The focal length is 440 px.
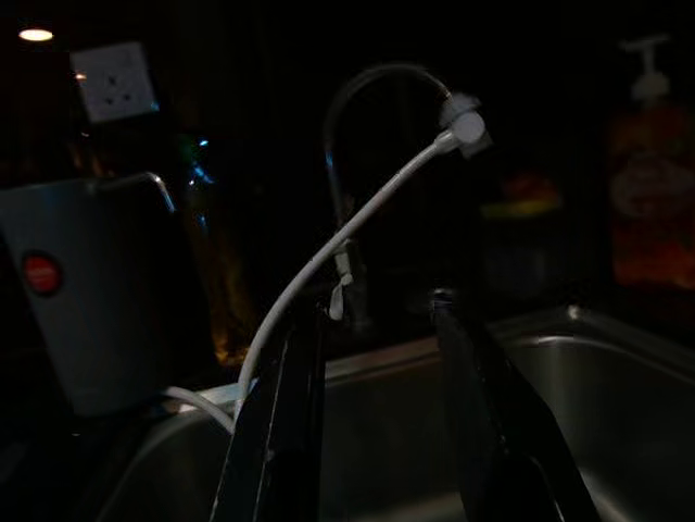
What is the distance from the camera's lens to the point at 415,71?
46.2cm

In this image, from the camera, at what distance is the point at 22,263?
0.428m

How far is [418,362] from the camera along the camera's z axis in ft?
1.689

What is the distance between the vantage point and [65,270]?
16.82 inches

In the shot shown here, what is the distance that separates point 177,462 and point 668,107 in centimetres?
63.9

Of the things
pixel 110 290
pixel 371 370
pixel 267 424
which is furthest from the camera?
pixel 371 370

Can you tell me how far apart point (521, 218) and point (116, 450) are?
1.697 ft

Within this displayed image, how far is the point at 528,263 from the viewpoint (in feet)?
1.873

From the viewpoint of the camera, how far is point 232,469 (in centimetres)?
6.3

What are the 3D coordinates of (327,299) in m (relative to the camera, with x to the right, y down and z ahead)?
(-0.030, 0.062, 0.606)

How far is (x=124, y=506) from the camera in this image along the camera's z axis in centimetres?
38.0

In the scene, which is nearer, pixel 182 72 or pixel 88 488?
pixel 88 488

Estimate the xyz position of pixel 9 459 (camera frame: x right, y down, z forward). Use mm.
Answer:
(-261, 158, 338)

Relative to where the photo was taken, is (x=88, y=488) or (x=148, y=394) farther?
(x=148, y=394)

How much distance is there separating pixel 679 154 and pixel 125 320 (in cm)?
60.9

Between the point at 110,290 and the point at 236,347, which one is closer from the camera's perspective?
the point at 110,290

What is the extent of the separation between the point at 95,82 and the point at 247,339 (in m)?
0.365

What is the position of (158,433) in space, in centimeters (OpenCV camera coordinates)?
(-20.3, 19.0, 46.4)

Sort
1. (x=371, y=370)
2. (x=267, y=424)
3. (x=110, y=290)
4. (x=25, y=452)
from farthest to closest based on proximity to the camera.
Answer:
(x=371, y=370) > (x=110, y=290) > (x=25, y=452) > (x=267, y=424)

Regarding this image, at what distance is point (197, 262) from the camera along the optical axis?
509 mm

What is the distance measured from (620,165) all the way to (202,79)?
0.514m

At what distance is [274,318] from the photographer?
1.340 ft

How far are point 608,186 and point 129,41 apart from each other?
606 mm
